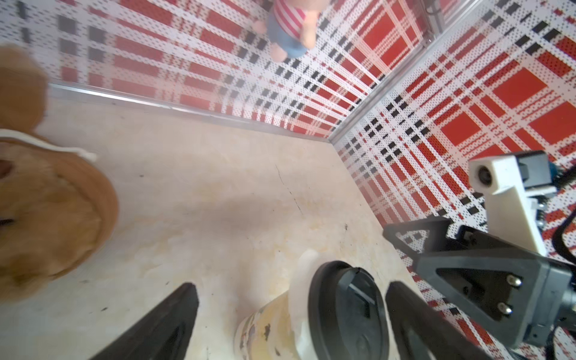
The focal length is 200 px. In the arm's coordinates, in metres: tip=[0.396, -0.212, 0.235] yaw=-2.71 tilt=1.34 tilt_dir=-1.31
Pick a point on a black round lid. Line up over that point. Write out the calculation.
Black round lid: at (346, 313)
Where the gripper would land: (172, 357)
Offset right in the picture ≈ 0.082 m
Offset up in the picture ≈ 0.013 m
Picture right, in the arm's axes = (cos(yaw), sin(yaw)) = (cos(-2.71), sin(-2.71)) = (-0.908, -0.418)
Picture up, in the arm's axes = (-sin(yaw), cos(yaw)) = (0.418, -0.908)
Move = offset right * picture right + offset up * picture up = 0.082 * (-0.908, -0.418) + 0.013 * (0.418, -0.908) = (-0.069, -0.046) m
New position = tip + move = (0.396, -0.212) + (-0.069, -0.046) = (0.327, -0.258) m
Length of the move = sqrt((-0.069)^2 + (-0.046)^2) = 0.083 m
Lined up before moving (within 0.02 m)? 0.083 >= 0.02, so no
